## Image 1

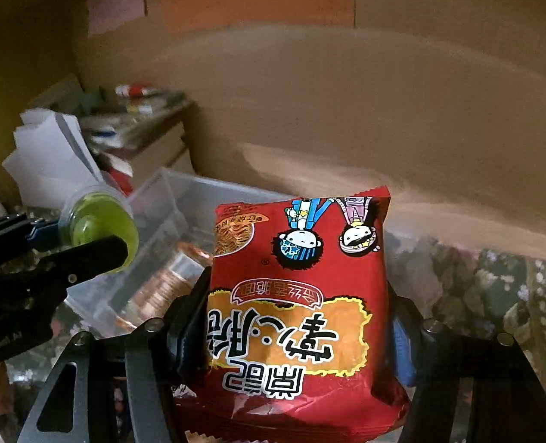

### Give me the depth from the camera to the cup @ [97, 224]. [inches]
5.4

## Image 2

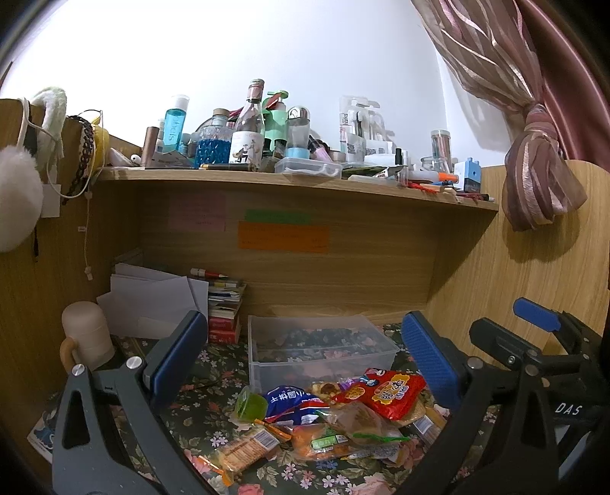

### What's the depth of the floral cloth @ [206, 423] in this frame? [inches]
8.9

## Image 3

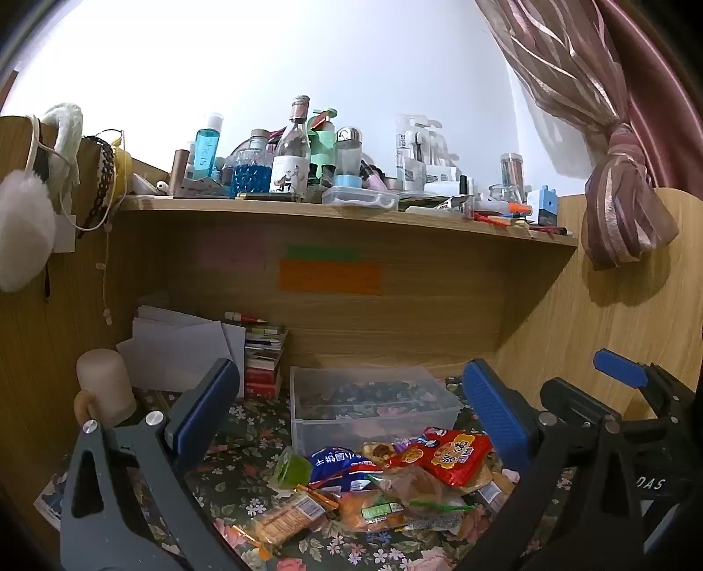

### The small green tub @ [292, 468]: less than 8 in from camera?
no

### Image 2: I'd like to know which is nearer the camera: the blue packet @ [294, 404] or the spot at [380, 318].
blue packet @ [294, 404]

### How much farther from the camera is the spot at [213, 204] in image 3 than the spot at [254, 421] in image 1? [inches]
8.6

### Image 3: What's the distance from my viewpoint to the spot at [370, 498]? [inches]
8.0

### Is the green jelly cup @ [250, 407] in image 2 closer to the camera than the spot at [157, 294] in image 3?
yes

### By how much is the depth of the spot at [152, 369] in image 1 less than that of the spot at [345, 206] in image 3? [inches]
9.5

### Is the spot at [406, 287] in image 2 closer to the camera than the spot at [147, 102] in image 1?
no

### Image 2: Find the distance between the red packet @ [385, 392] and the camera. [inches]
9.9

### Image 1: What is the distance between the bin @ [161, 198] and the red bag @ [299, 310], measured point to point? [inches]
8.4

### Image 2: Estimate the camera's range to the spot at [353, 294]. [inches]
22.6

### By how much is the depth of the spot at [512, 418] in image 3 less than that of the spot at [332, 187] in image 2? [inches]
9.6

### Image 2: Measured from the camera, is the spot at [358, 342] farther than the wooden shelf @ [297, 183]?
yes

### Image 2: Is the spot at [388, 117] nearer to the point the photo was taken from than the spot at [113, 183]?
no

